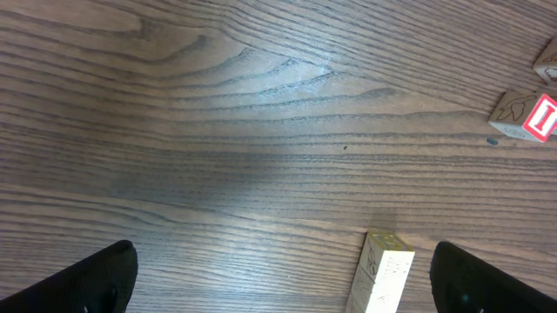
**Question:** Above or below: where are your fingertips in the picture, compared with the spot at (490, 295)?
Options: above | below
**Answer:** above

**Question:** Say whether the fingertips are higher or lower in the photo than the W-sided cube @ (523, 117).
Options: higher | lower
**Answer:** lower

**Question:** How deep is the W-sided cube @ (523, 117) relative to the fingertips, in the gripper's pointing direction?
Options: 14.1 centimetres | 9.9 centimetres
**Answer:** 14.1 centimetres

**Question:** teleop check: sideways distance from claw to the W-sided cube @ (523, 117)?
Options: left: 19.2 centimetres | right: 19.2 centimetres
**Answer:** right: 19.2 centimetres

